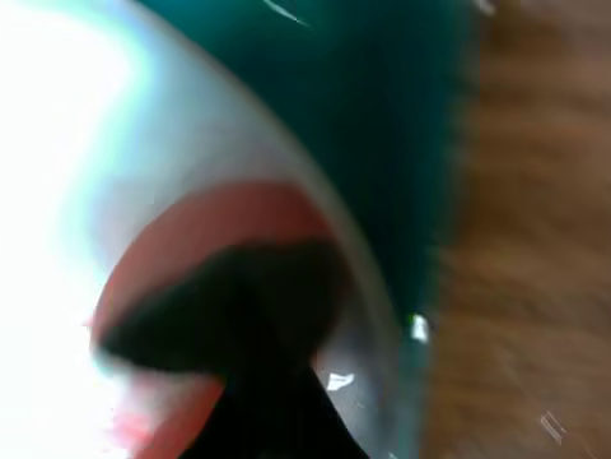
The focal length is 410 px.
the point at x=498, y=376 depth value = 0.105 meters
the point at x=472, y=418 depth value = 0.111 meters
the point at x=274, y=310 depth value = 0.096 meters
